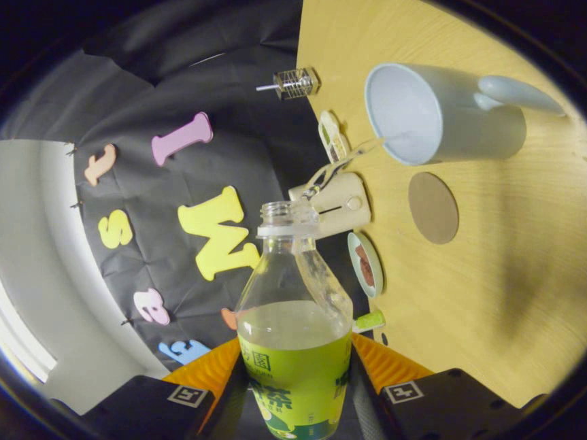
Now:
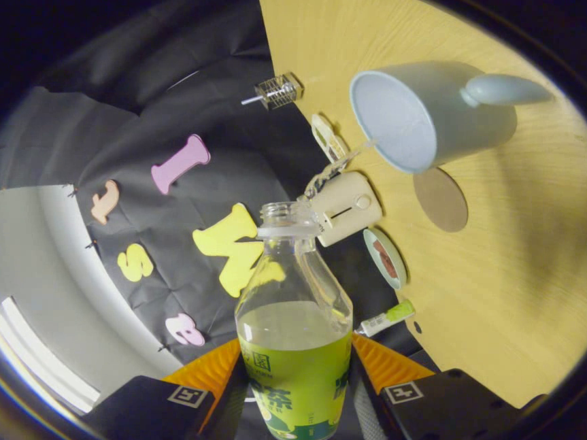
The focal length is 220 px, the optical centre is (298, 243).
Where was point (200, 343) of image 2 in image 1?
[165, 322]
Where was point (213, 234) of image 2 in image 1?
[199, 212]
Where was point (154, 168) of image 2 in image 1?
[155, 139]
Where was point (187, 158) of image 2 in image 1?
[189, 134]
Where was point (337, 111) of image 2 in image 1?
[347, 111]
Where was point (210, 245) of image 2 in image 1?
[193, 223]
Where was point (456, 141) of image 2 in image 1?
[461, 143]
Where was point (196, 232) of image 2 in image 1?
[182, 208]
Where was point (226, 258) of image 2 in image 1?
[206, 239]
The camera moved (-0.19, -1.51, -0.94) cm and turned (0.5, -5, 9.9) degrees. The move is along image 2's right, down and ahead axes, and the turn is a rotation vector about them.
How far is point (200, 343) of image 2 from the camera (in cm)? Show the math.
Same point in image 1: (165, 322)
Lens distortion: too large to triangulate
Estimated depth: about 101.8 cm
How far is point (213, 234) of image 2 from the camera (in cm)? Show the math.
Same point in image 1: (199, 212)
Lens distortion: too large to triangulate
Estimated depth: about 82.6 cm
